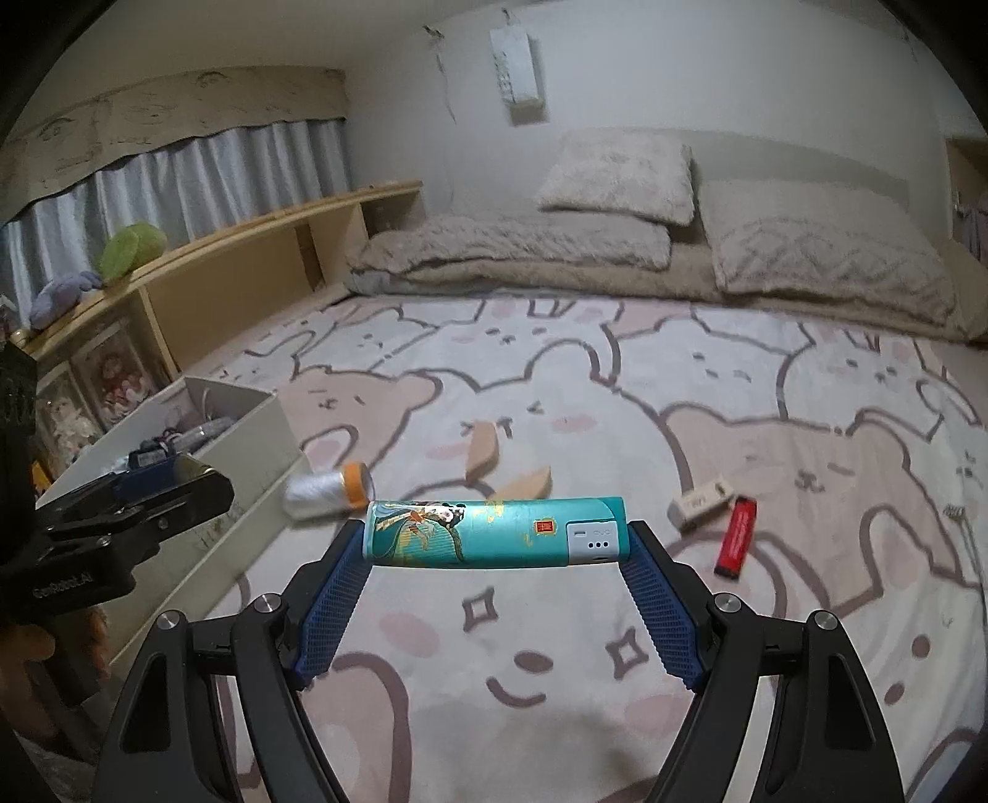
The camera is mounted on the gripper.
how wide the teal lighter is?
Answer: 20 millimeters.
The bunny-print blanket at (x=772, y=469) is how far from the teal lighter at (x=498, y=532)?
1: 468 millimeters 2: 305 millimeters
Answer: 2
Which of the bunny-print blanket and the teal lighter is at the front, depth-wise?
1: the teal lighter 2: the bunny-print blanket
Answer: 1
